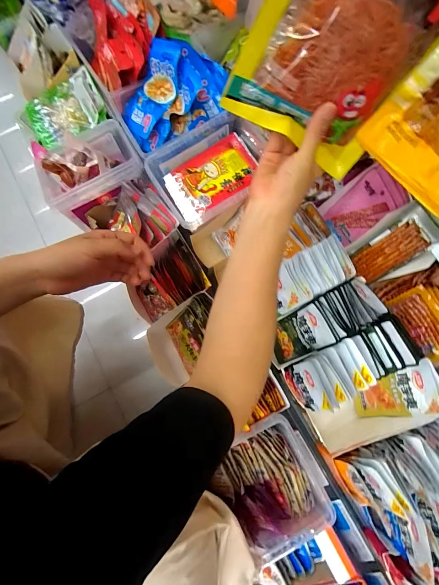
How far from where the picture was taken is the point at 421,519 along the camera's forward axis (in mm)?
339

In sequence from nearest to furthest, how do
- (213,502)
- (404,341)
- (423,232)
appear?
(213,502) < (404,341) < (423,232)

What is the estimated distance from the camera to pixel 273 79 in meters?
0.300

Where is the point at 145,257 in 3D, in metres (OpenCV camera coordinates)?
(-0.095, -0.045, 0.367)

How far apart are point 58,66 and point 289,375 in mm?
812

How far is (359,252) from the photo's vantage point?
497mm

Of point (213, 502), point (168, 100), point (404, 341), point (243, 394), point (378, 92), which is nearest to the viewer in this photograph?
point (243, 394)

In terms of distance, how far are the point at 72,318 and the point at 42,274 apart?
28.8 cm

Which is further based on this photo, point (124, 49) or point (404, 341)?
point (124, 49)

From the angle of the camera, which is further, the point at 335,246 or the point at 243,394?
the point at 335,246

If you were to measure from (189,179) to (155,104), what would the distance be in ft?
0.464

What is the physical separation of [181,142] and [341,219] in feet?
1.031

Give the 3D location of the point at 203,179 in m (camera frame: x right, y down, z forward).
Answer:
(-0.030, -0.206, 0.523)

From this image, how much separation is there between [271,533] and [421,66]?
610 mm

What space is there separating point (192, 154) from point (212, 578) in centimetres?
60.1

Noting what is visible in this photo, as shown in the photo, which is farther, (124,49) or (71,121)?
(71,121)

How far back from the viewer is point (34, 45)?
66.2 cm

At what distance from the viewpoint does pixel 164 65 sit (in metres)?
0.493

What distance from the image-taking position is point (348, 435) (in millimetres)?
481

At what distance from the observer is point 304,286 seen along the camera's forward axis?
0.418 meters

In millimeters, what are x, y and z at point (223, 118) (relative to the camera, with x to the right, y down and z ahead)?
(7, -309, 509)

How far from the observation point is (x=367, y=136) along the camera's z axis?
1.082 ft

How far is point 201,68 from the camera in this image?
1.660 feet
